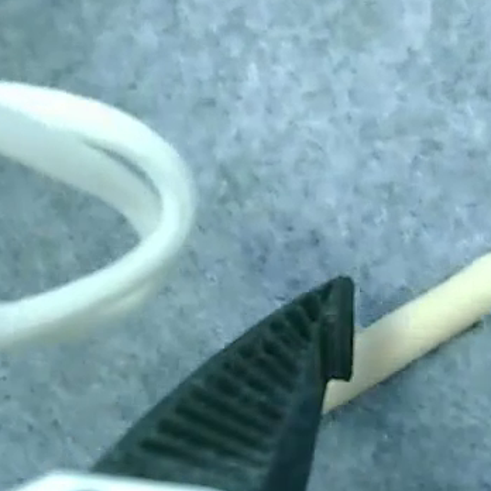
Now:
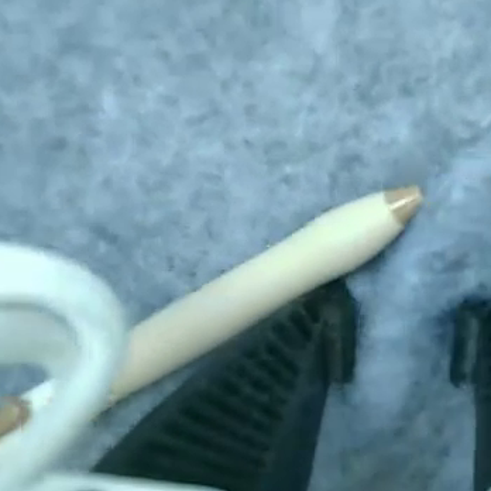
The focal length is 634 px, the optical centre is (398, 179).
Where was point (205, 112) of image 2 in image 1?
[318, 89]
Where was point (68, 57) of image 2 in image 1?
[230, 33]
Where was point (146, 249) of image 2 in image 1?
[255, 197]
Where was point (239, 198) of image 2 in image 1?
[331, 166]
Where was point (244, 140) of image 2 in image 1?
[346, 116]
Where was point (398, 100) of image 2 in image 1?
[475, 99]
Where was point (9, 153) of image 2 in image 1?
[176, 103]
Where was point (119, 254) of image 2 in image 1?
[235, 200]
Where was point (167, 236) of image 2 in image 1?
[272, 189]
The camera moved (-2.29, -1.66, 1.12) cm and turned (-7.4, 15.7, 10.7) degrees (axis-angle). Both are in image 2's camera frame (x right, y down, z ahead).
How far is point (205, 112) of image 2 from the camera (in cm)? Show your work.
Match in image 1: (318, 89)
Lens distortion: small
Corrected for the turn = (318, 89) rotated by (7.4, -15.7, -10.7) degrees = (100, 28)
Disparity in x = 100 − 205 = -105 px
Pixels from centre = 100 − 398 = -298 px
Depth = (focal length × move right − pixels from centre × move ahead) / disparity = (634 × (-2.29) − (-298) × 1.12) / (-105) = (-1451.86 − (-333.76)) / (-105) = -1118.1 / (-105) = 10.6 cm
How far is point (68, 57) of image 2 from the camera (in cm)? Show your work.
Match in image 1: (230, 33)
Lens distortion: small
Corrected for the turn = (230, 33) rotated by (7.4, -15.7, -10.7) degrees = (-25, -24)
Disparity in x = -25 − 68 = -93 px
Pixels from centre = -25 − 398 = -423 px
Depth = (focal length × move right − pixels from centre × move ahead) / disparity = (634 × (-2.29) − (-423) × 1.12) / (-93) = (-1451.86 − (-473.76)) / (-93) = -978.1 / (-93) = 10.5 cm
